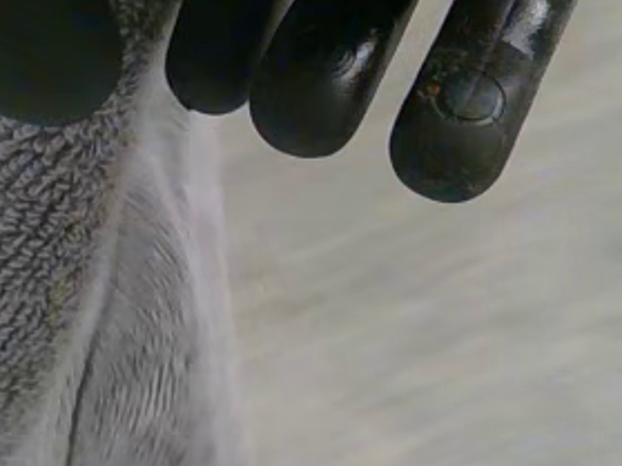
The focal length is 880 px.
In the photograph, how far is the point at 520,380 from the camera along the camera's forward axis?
0.615m

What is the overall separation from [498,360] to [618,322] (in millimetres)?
80

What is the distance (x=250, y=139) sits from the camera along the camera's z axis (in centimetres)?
66.5

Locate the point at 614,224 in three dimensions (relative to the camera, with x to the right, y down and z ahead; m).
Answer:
(0.199, -0.007, 0.620)

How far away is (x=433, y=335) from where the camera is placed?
0.627m

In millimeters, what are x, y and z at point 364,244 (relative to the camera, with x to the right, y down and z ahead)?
(36, 7, 642)

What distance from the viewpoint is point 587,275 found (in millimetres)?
618

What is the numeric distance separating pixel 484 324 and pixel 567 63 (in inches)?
7.52

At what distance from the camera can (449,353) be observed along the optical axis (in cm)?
62.4

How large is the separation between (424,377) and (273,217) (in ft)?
0.507

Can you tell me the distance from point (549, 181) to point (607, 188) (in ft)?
0.120

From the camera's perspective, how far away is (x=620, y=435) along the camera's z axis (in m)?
0.602

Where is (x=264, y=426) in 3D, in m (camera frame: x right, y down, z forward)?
(-0.035, 0.137, 0.635)

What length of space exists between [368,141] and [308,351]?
0.157 m

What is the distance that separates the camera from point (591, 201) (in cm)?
62.4

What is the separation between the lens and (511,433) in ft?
2.007

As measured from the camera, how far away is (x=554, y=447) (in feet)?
1.989
